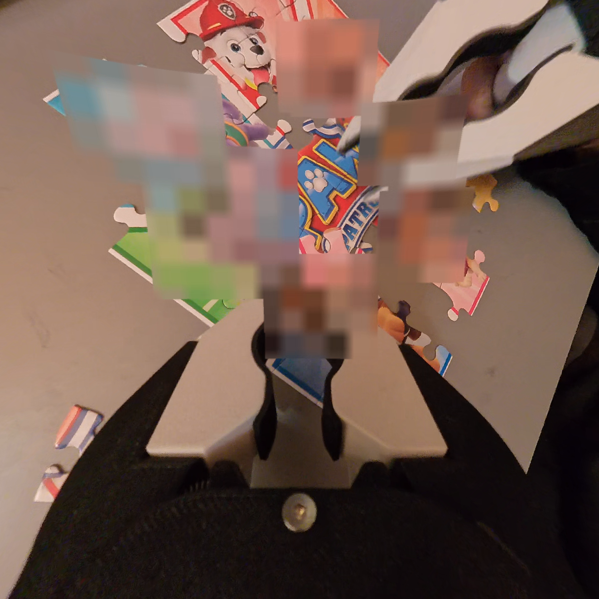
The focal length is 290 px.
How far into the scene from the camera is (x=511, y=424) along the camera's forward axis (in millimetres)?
201

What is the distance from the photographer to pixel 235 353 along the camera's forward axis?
0.09m

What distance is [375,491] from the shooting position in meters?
0.05

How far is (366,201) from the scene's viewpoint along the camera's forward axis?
0.640 ft

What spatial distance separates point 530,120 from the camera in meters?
0.12

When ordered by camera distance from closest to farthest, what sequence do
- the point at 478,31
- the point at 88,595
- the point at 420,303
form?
the point at 88,595
the point at 478,31
the point at 420,303

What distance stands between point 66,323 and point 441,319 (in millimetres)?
213

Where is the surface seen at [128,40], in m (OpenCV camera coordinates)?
(-0.091, -0.136, 0.164)

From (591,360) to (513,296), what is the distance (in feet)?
0.53

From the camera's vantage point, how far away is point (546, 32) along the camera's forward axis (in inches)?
5.34

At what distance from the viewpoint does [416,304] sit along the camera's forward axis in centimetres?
19.4

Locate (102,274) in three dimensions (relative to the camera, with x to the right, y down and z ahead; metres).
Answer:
(-0.092, -0.011, 0.138)

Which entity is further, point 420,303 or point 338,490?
point 420,303

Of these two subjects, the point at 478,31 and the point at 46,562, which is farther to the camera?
the point at 478,31

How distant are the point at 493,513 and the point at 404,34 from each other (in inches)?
12.24

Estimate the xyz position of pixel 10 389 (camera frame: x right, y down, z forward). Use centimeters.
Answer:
(-11.8, 3.8, 11.9)

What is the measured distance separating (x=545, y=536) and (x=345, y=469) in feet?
0.40

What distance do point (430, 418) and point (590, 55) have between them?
16.5 centimetres

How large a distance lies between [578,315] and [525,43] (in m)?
0.22

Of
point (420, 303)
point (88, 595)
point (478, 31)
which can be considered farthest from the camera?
point (420, 303)

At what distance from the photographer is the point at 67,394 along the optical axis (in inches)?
4.90

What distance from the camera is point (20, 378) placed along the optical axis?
4.74 inches

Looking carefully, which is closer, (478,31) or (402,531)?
(402,531)
